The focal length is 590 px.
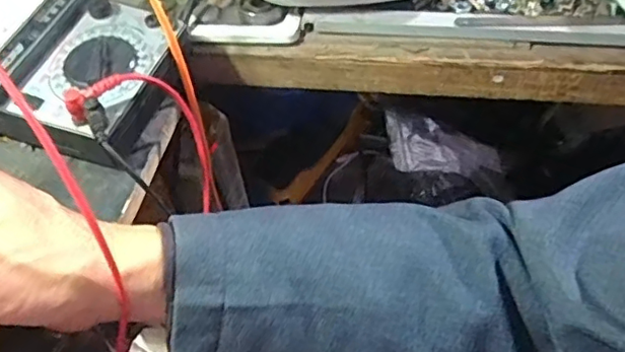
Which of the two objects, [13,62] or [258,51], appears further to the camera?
[258,51]

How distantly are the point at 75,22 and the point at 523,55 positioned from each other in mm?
302

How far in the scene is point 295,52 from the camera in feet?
1.355

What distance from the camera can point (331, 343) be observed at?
30.5cm

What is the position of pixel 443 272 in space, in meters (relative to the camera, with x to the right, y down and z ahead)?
(0.069, 0.051, 0.321)

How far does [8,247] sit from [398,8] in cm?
29.5

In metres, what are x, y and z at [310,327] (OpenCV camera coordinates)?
(-0.001, 0.076, 0.300)

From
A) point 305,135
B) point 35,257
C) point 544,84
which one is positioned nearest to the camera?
point 35,257

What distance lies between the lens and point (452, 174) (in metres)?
0.682

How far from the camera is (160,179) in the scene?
0.466 meters

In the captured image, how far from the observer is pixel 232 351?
29.6 cm

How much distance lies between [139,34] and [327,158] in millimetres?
405

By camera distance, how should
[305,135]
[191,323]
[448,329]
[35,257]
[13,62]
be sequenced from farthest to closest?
[305,135] > [13,62] > [448,329] > [191,323] > [35,257]

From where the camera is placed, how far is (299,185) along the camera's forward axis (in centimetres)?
75.8

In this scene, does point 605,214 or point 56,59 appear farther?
point 56,59

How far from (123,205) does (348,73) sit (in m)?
0.180

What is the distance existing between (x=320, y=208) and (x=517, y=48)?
0.590 ft

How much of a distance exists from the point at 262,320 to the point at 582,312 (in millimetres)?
155

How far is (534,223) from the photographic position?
33.0 centimetres

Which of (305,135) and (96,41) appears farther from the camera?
(305,135)

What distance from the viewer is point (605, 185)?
33.6 centimetres

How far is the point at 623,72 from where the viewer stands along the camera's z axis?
1.265 ft

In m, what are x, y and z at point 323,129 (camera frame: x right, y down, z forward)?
(0.013, -0.064, 0.799)
